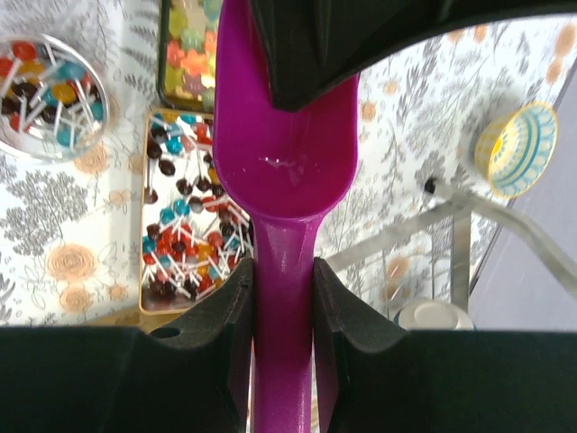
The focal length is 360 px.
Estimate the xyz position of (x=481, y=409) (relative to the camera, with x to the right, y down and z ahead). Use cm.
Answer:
(1.6, 1.6, 3.0)

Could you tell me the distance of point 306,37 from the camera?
9.1 centimetres

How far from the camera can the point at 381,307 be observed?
1.764 ft

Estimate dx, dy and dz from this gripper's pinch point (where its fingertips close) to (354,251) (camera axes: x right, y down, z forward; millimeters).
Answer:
(76, 15, 250)

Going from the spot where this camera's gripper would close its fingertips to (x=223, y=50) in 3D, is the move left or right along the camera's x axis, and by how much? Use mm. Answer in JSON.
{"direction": "left", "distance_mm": 18}

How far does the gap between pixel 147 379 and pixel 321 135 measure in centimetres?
9.2

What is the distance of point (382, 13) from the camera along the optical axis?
82mm

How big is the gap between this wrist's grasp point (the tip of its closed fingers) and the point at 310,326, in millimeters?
35

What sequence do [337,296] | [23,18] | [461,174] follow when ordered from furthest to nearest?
1. [461,174]
2. [23,18]
3. [337,296]

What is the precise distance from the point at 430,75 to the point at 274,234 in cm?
38.7

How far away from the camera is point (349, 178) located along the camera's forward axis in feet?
0.38

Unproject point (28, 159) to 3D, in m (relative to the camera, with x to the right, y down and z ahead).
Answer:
(-0.217, -0.051, 0.291)

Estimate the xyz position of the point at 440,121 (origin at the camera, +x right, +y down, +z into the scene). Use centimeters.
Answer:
(19.2, -12.6, 44.6)

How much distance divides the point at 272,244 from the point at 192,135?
24.1cm

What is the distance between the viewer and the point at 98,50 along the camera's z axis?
0.28 metres

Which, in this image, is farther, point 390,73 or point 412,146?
point 412,146

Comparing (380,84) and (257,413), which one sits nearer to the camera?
(257,413)

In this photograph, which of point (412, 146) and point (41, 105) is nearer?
point (41, 105)

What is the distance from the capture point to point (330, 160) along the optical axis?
115mm

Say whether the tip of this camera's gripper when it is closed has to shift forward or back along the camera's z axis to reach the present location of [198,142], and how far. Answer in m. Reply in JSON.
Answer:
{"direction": "forward", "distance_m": 0.180}

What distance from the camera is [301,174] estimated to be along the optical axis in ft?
0.38

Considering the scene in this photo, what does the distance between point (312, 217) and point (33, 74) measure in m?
0.27

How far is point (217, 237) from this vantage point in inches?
14.69

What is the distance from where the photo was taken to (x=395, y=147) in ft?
1.42

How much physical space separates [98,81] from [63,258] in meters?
0.17

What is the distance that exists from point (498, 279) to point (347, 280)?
282mm

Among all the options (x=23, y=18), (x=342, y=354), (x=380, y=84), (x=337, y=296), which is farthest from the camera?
(x=380, y=84)
